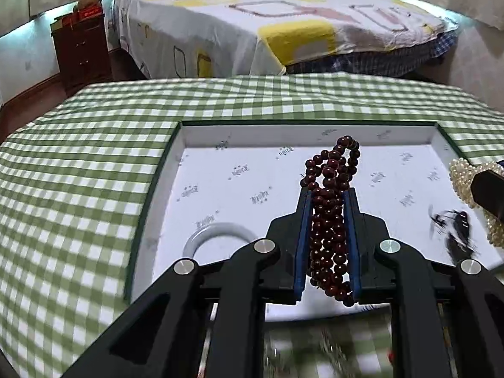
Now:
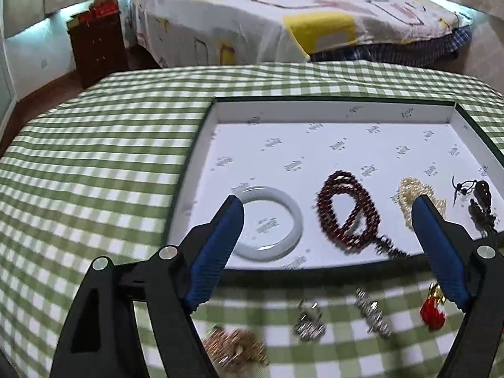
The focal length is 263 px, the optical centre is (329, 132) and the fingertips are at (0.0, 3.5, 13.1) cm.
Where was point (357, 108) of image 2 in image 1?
[330, 131]
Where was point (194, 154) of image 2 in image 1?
[159, 182]
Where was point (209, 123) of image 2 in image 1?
[175, 148]
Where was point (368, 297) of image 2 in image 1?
[333, 341]
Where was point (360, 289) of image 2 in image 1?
[324, 333]
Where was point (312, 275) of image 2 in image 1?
[273, 323]
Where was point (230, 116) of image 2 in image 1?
[198, 139]
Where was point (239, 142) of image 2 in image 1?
[206, 169]
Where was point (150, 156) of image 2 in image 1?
[118, 182]
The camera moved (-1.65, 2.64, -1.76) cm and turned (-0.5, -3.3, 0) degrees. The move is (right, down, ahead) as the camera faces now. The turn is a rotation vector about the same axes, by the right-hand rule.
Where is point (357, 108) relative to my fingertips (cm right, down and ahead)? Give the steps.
In image 1: (330, 131)
Lens distortion: small
Without the rotation = (330, 131) rotated by (0.5, 3.3, 0) degrees = (345, 129)
Parallax in y = 129 − 108 = 21 px
Pixels from centre = 129 − 132 = -3 px
Depth = (focal length × move down − pixels from centre × move ahead) ÷ parallax = (263 × 2.64 − (-3) × (-1.76)) ÷ 21 = (694.32 − 5.28) ÷ 21 = 689.04 ÷ 21 = 32.8 cm
Right of the camera = (x − centre x) × depth ÷ focal length = (357 − 329) × 32.8 ÷ 263 = 3.5 cm
Down from the camera = (y − centre y) × depth ÷ focal length = (108 − 132) × 32.8 ÷ 263 = -3.0 cm
From the fingertips = (right, down, depth) − fingertips = (3.5, -3.0, 32.8) − (0.0, 3.5, 13.1) = (3.5, -6.5, 19.7) cm
Between the fingers? no
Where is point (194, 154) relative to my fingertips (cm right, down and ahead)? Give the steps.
In image 1: (159, 182)
Lens distortion: too large to triangulate
Depth ≈ 22.1 cm
Right of the camera ≈ -12.6 cm
Down from the camera ≈ 2.1 cm
From the fingertips = (right, down, depth) − fingertips = (-12.6, 2.1, 22.1) − (0.0, 3.5, 13.1) = (-12.6, -1.4, 9.0) cm
Between the fingers? no
